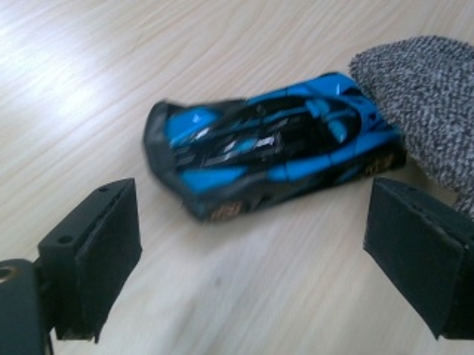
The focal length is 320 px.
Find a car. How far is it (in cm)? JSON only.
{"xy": [273, 151], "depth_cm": 16.4}
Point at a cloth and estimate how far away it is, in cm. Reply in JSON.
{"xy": [454, 104], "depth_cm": 12.7}
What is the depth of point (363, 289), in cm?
15.4
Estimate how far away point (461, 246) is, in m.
0.062
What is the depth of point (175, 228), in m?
0.173
